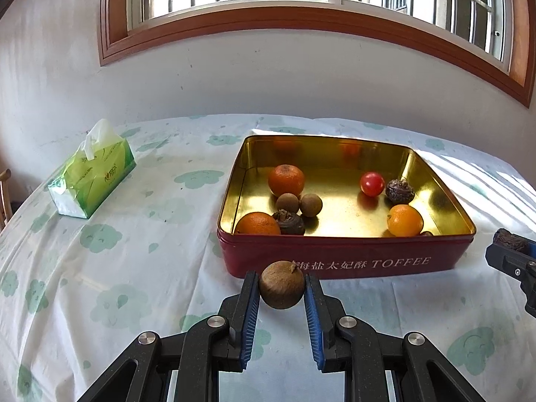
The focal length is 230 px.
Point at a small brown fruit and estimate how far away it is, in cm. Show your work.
Location: (282, 279)
Edge pixels: (282, 261), (282, 309)
Apparent size = 309 - 261 = 48 px
Physical size: about 2.5 cm
Depth = focal length * physical size / apparent size = 230 * 2.5 / 48 = 12.0 cm
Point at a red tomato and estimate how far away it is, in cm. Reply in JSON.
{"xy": [371, 182], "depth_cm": 25.7}
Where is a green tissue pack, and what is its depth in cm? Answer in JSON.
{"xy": [102, 161], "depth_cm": 25.4}
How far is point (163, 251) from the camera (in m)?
0.202
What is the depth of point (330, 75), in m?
0.513
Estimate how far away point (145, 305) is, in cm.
15.8
